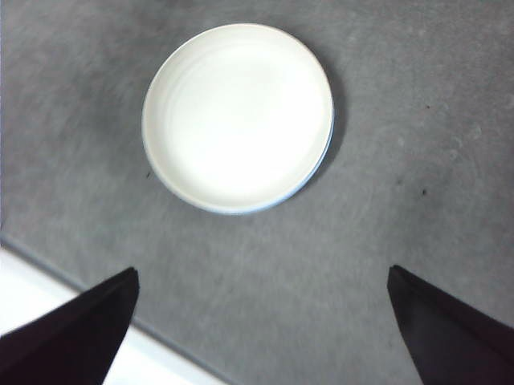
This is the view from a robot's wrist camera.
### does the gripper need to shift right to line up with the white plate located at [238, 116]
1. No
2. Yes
1. No

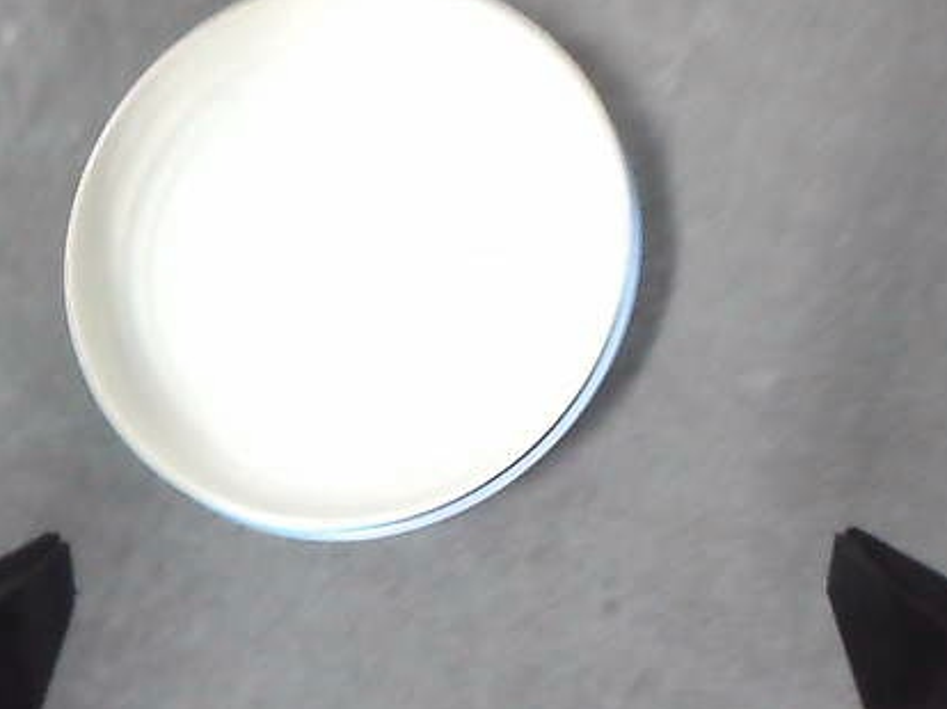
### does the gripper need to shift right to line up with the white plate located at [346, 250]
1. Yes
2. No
2. No

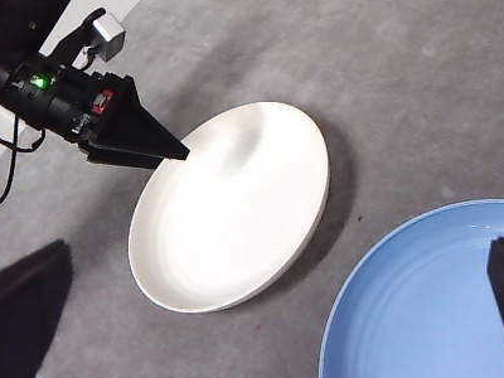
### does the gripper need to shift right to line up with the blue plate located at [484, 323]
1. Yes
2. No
1. Yes

